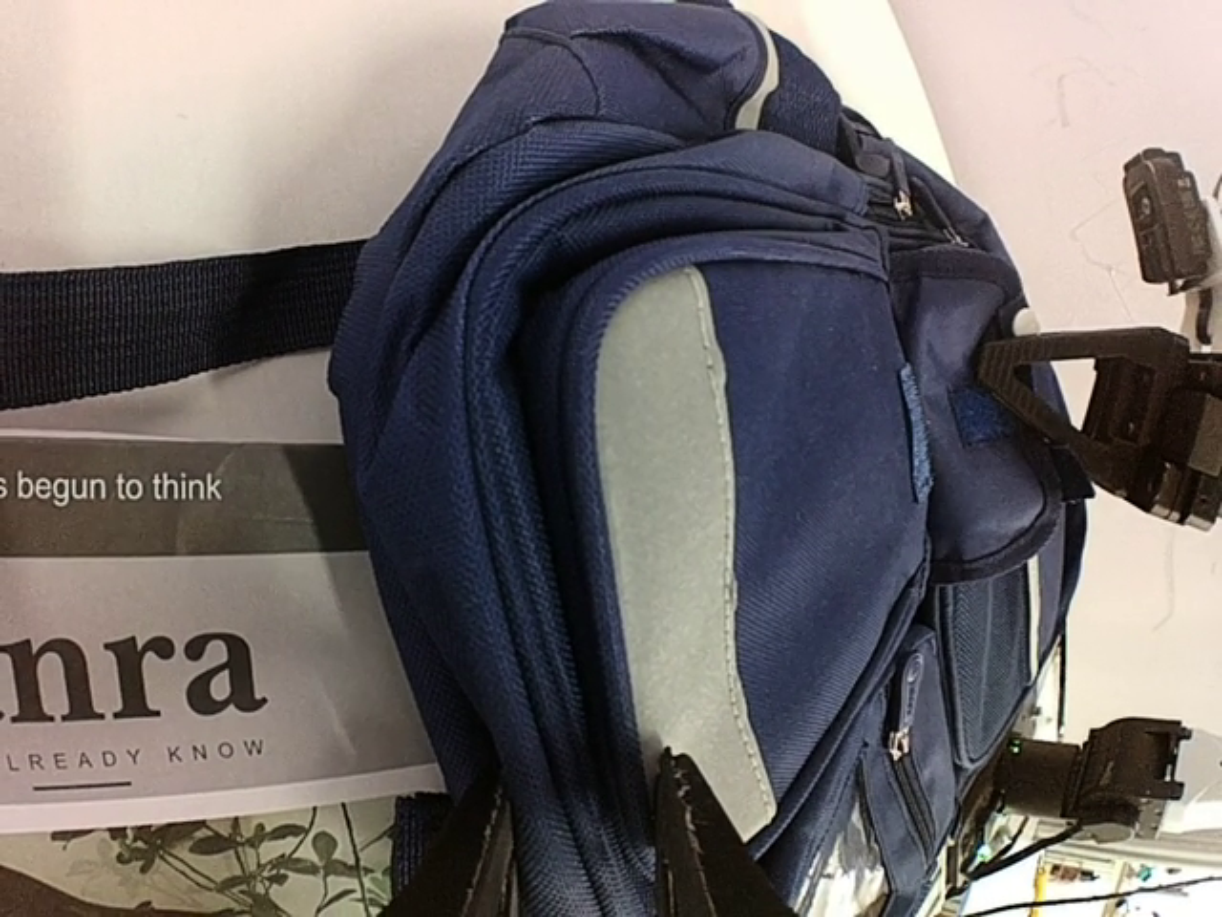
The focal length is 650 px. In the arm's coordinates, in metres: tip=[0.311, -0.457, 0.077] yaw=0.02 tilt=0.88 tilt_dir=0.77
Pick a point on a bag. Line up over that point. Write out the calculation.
Bag: at (701, 501)
Where the gripper would land: (597, 775)
Error right in the picture ≈ 0.012 m
Error up in the picture ≈ 0.044 m
Picture right, in the arm's axes = (cos(yaw), sin(yaw)) = (cos(0.02), sin(0.02)) = (1.000, 0.020)
Picture up, in the arm's axes = (-sin(yaw), cos(yaw)) = (-0.020, 1.000)
Move = error right × picture right + error up × picture up = 0.012 × (1.000, 0.020) + 0.044 × (-0.020, 1.000) = (0.011, 0.044) m
Target = tip + move = (0.311, -0.457) + (0.011, 0.044) = (0.322, -0.413) m
Distance to move = √(0.011² + 0.044²) = 0.045 m
Already lined up (within 0.02 m)? 0.045 ≥ 0.02, so no
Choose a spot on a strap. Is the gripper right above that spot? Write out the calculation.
Strap: at (86, 333)
Where the gripper would land: (597, 775)
Error right in the picture ≈ -0.078 m
Error up in the picture ≈ 0.076 m
Picture right, in the arm's axes = (cos(yaw), sin(yaw)) = (cos(0.02), sin(0.02)) = (1.000, 0.020)
Picture up, in the arm's axes = (-sin(yaw), cos(yaw)) = (-0.020, 1.000)
Move = error right × picture right + error up × picture up = -0.078 × (1.000, 0.020) + 0.076 × (-0.020, 1.000) = (-0.080, 0.074) m
Target = tip + move = (0.311, -0.457) + (-0.080, 0.074) = (0.231, -0.383) m
Distance to move = √((-0.080)² + 0.074²) = 0.109 m
Lined up (within 0.02 m)? 0.109 ≥ 0.02, so no
